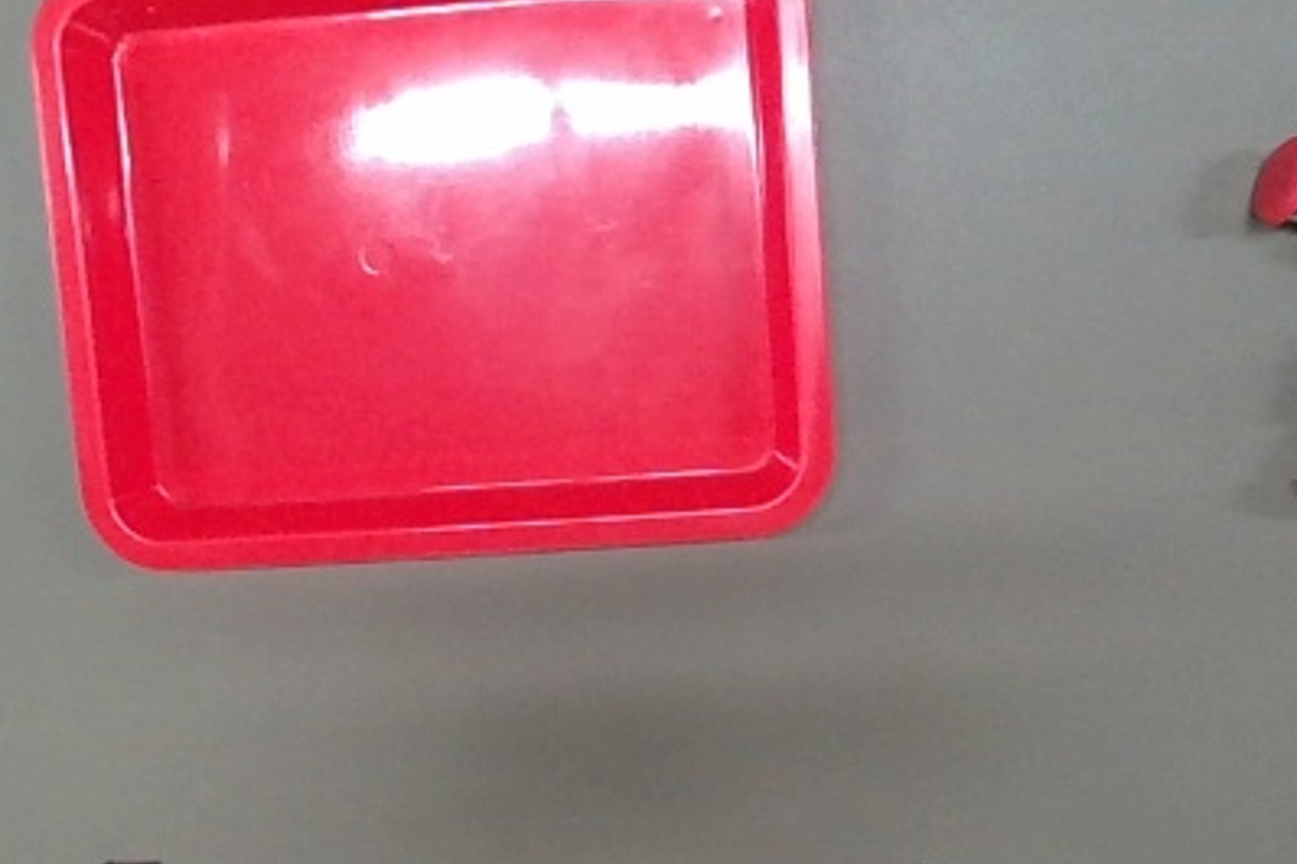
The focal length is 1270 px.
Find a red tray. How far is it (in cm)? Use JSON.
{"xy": [435, 216], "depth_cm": 56.4}
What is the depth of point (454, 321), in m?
0.569
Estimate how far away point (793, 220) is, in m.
0.534
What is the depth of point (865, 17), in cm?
54.7
